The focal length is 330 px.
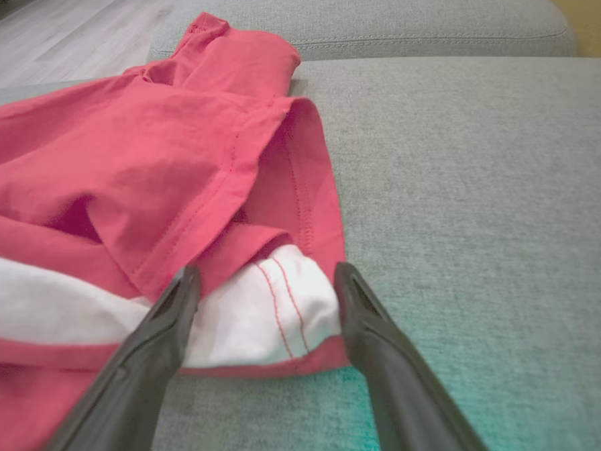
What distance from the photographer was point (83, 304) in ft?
0.297

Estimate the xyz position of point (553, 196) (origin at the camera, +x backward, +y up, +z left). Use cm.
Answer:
(-15.1, 1.2, -10.7)

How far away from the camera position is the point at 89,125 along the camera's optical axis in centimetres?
13.5

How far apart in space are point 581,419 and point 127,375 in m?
0.120

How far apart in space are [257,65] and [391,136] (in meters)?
0.085

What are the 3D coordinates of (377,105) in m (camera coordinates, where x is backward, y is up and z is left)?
(-0.207, 0.071, -0.045)

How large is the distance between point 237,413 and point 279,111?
10.9 cm

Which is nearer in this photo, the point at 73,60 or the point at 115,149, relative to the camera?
the point at 115,149

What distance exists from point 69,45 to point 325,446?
189.9 centimetres

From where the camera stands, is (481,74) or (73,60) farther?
(73,60)

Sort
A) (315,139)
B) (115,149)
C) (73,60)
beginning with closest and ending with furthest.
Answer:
(115,149) → (315,139) → (73,60)

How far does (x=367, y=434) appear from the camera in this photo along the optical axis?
8.8cm

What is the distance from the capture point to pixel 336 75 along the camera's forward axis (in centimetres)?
24.3

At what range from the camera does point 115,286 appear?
0.103 meters

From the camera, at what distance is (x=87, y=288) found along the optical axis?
9.3cm

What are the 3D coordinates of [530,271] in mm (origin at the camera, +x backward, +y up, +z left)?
(-124, -16, -81)

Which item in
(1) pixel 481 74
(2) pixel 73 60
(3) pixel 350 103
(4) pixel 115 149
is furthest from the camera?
(2) pixel 73 60

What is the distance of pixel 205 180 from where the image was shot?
0.393 ft

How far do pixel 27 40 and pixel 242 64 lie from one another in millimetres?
2068

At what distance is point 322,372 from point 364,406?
0.048 ft

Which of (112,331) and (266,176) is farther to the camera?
(266,176)

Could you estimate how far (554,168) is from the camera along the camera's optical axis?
0.164 metres

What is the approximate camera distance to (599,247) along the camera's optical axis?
133mm
